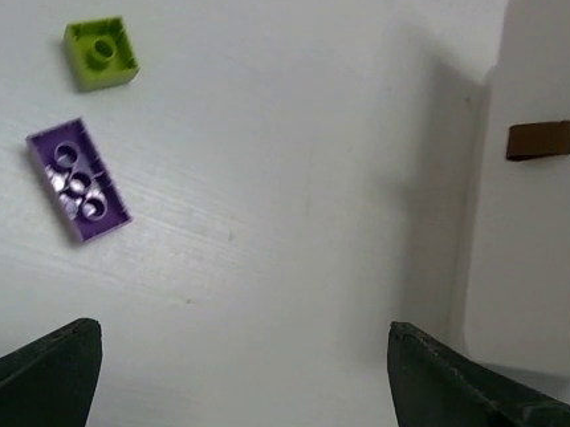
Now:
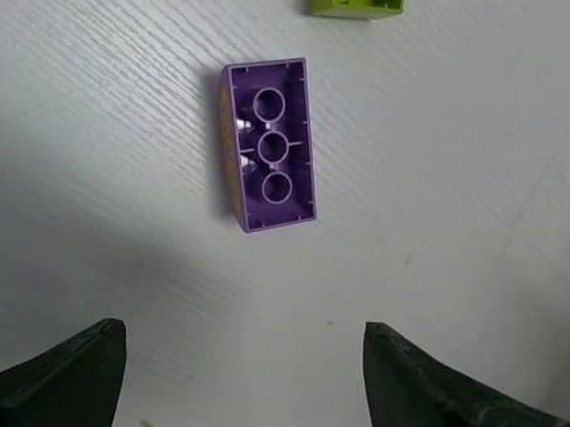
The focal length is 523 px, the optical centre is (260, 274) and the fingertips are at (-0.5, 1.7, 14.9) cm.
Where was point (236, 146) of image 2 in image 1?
[55, 190]
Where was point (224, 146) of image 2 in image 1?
[51, 195]
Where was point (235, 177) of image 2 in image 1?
[63, 211]
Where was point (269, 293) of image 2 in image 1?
[128, 290]
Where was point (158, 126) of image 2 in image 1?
out of view
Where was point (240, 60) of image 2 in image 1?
[37, 132]
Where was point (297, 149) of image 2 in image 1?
[101, 178]
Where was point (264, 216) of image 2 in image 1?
[93, 230]
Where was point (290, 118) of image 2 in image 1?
[90, 160]
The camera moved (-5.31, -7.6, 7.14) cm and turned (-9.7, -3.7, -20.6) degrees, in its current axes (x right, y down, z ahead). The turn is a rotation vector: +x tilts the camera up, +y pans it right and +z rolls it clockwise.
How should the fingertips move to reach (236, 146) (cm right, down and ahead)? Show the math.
In image 1: (55, 190)
Lens distortion: small
With the camera's turn undone = (55, 190) rotated by (9.7, 3.7, 20.6) degrees = (142, 36)
Parallax in y = 36 - 146 = -110 px
Pixels from centre = 36 - 274 = -238 px
Depth = (focal length * move down - pixels from centre * move ahead) / parallax = (523 * (-7.6) - (-238) * 7.14) / (-110) = (-3974.8 - (-1699.32)) / (-110) = -2275.48 / (-110) = 20.7 cm
Right of the camera = (x - centre x) * depth / focal length = (236 - 260) * 20.7 / 523 = -0.9 cm
Down from the camera = (y - centre y) * depth / focal length = (146 - 274) * 20.7 / 523 = -5.1 cm
From the fingertips = (right, down, depth) - fingertips = (-0.9, -5.1, 20.7) - (-0.5, 1.7, 14.9) = (-0.4, -6.8, 5.8) cm
If I closed now, would that point be between the fingertips? no
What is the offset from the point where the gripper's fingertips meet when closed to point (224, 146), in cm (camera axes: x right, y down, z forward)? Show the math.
In image 1: (51, 195)
Lens distortion: small
With the camera's turn undone = (51, 195) rotated by (9.7, 3.7, 20.6) degrees = (137, 40)
Parallax in y = 40 - 146 = -106 px
Pixels from centre = 40 - 274 = -234 px
Depth = (focal length * move down - pixels from centre * move ahead) / parallax = (523 * (-7.6) - (-234) * 7.14) / (-106) = (-3974.8 - (-1670.76)) / (-106) = -2304.04 / (-106) = 21.7 cm
Right of the camera = (x - centre x) * depth / focal length = (224 - 260) * 21.7 / 523 = -1.5 cm
Down from the camera = (y - centre y) * depth / focal length = (146 - 274) * 21.7 / 523 = -5.3 cm
From the fingertips = (right, down, depth) - fingertips = (-1.5, -5.3, 21.7) - (-0.5, 1.7, 14.9) = (-1.0, -7.0, 6.8) cm
If I closed now, would that point be between the fingertips? no
